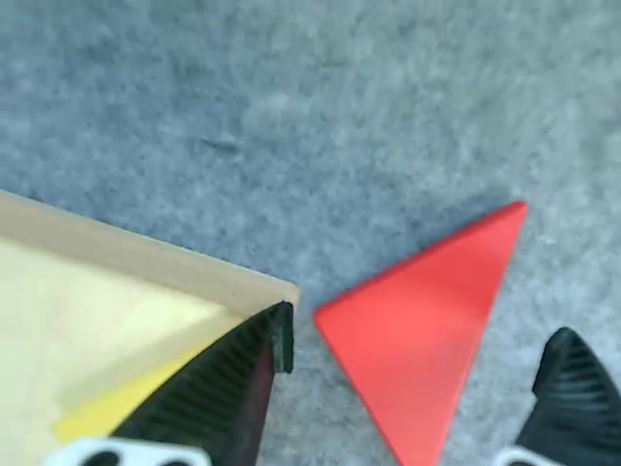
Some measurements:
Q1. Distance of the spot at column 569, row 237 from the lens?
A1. 13.0cm

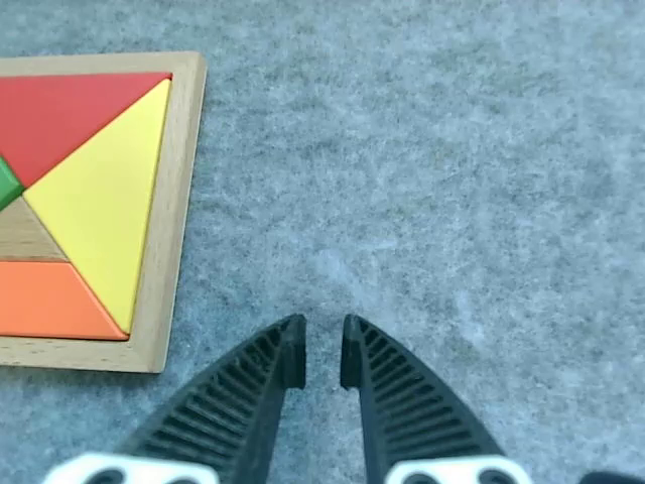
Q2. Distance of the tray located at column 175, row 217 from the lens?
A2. 16.0cm

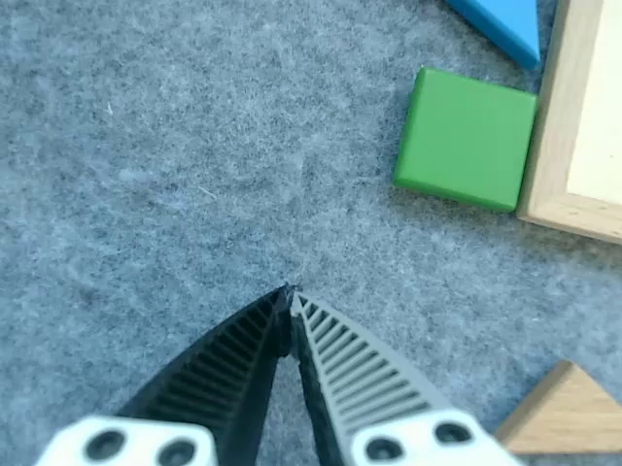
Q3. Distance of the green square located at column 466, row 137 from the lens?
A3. 12.6cm

